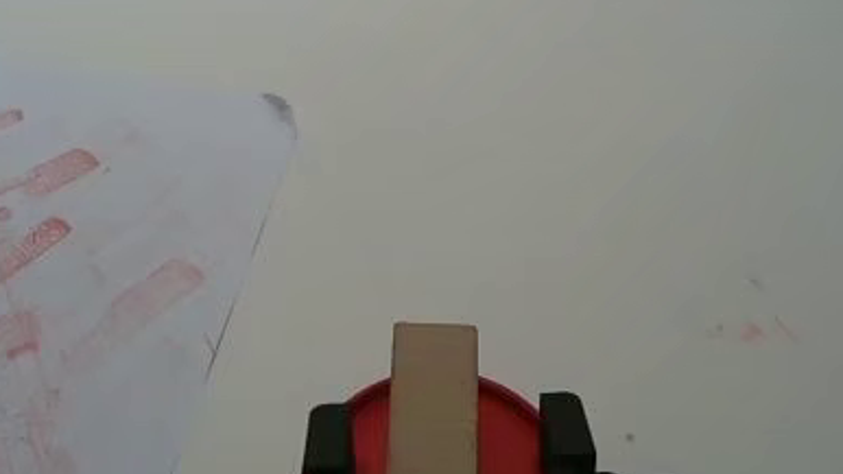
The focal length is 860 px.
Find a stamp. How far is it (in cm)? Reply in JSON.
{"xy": [431, 446], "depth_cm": 15.8}
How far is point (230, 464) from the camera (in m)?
0.199
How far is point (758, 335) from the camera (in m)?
0.233
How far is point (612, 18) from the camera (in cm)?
31.3
